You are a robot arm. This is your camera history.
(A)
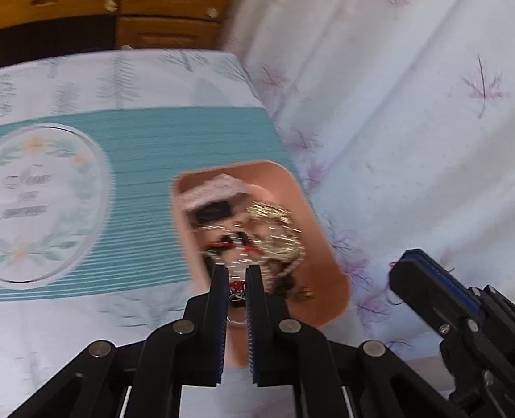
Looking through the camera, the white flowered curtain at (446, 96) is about 10.0 inches away.
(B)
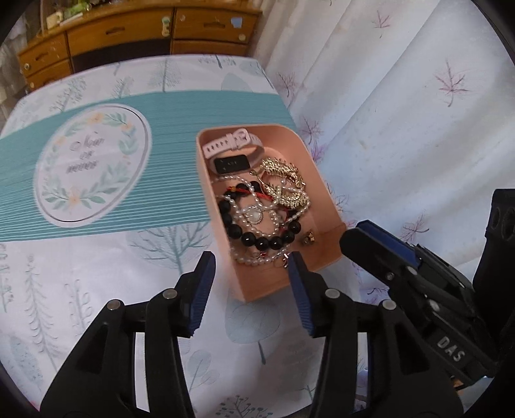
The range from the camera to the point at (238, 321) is 7.0 inches.
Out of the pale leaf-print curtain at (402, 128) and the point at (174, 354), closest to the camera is the point at (174, 354).
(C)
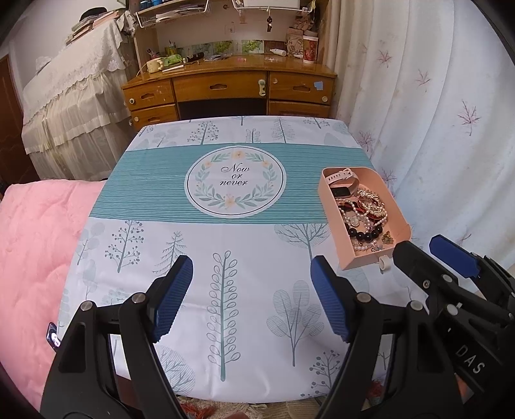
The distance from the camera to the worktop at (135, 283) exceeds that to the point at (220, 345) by 1.9 inches.
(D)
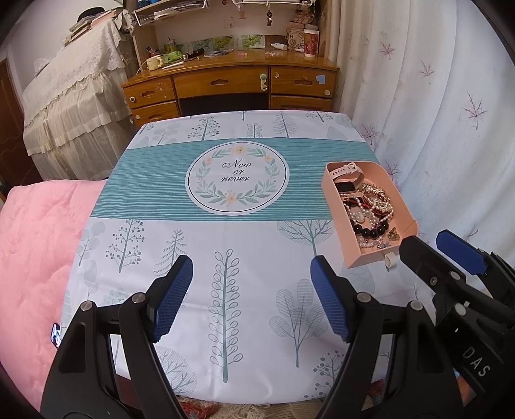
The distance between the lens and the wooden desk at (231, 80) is 33.7 inches.
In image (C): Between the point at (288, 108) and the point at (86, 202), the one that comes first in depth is the point at (86, 202).
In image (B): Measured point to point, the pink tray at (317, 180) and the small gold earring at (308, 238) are 2.8 inches apart.
